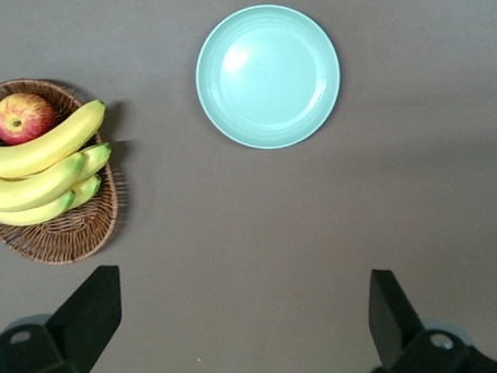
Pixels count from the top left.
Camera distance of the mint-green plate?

60.5 cm

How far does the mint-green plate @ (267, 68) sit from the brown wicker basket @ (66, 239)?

40.2 cm

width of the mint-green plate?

19.9 cm

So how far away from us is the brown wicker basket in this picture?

64.5 cm

